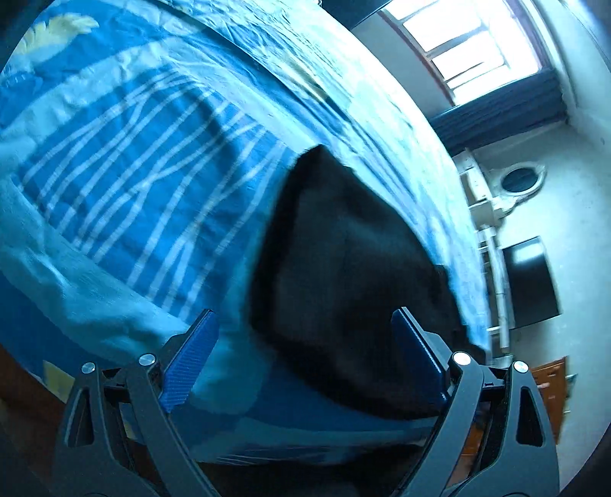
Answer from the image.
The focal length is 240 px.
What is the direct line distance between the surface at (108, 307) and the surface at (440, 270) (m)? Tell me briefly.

The straight-line distance between the surface at (108, 307) and the surface at (440, 270) is 0.424m.

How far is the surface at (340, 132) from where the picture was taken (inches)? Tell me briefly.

The camera sees the surface at (340, 132) at a depth of 11.4in.

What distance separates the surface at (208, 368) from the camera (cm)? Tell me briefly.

Measured from the camera, the surface at (208, 368) is 10.3cm away.

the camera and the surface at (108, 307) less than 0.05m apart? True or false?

false

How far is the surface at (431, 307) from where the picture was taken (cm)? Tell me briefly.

The camera is separated from the surface at (431, 307) by 27.4cm.

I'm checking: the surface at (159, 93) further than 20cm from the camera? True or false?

false

